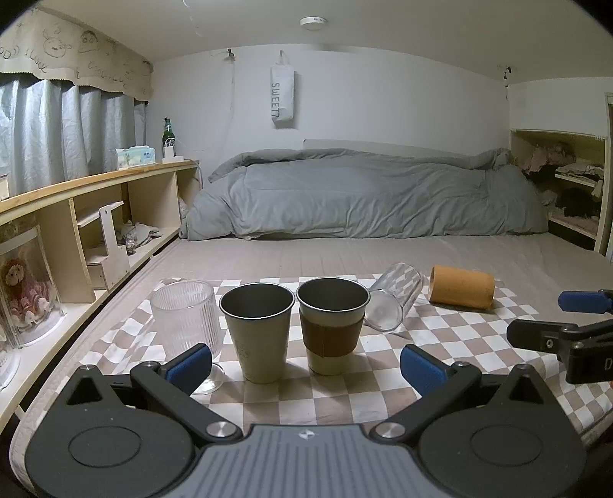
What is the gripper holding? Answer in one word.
Nothing
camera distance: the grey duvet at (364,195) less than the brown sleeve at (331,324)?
No
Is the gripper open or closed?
It is open
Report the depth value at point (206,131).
1315 mm
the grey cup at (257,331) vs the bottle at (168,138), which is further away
The bottle
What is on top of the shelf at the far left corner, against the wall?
A green bottle
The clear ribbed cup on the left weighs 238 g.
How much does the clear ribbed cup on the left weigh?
The clear ribbed cup on the left weighs 238 g.
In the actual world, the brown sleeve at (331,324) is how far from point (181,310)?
156 mm
